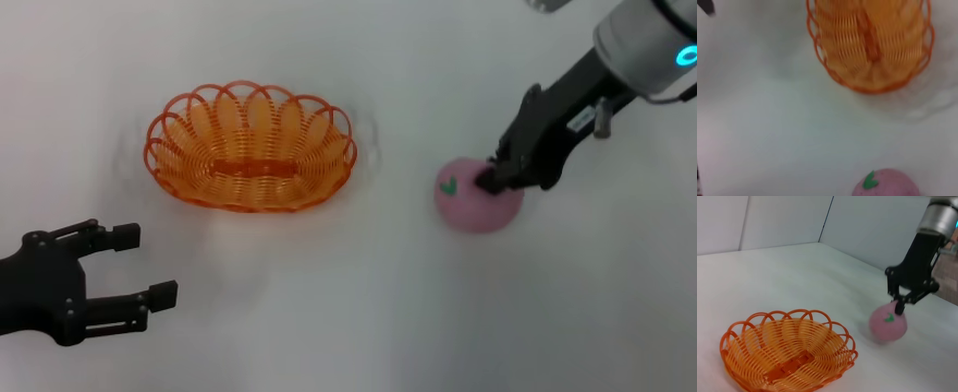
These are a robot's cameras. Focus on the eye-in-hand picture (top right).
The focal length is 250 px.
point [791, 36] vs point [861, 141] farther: point [791, 36]
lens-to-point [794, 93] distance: 12.6 inches
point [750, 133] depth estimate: 12.3 inches
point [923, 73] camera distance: 11.5 inches
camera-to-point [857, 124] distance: 11.3 inches
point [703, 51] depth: 15.0 inches
